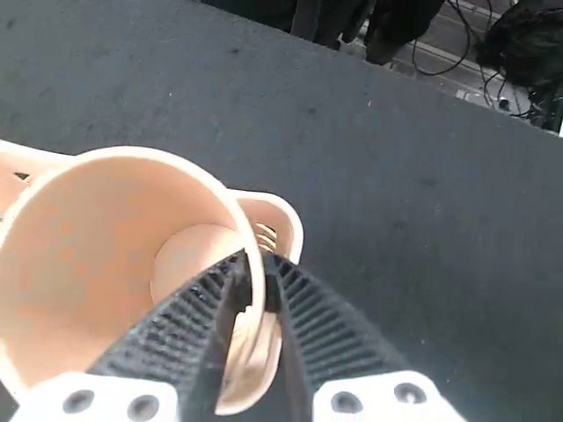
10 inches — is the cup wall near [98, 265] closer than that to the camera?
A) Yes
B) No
A) Yes
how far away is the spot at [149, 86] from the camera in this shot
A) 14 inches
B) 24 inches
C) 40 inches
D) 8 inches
A) 14 inches
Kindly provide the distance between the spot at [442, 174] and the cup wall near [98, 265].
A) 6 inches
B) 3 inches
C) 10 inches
C) 10 inches
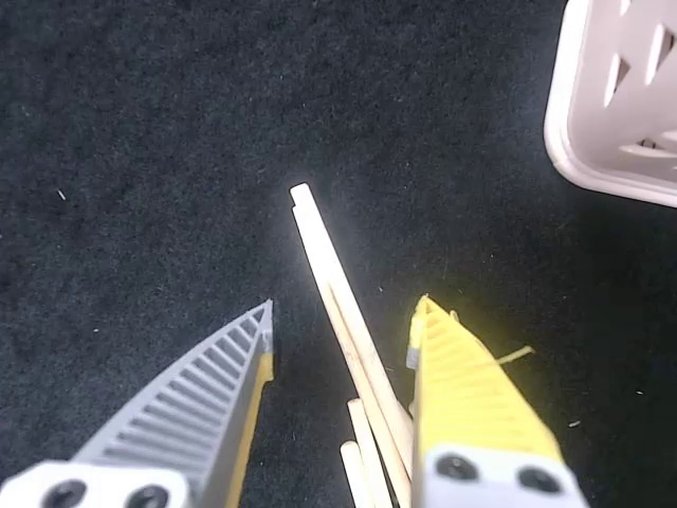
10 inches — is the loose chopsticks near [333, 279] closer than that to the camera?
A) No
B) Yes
B) Yes
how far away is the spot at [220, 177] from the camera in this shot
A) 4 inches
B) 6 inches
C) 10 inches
B) 6 inches
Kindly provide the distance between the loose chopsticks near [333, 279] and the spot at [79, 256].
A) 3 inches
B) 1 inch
A) 3 inches
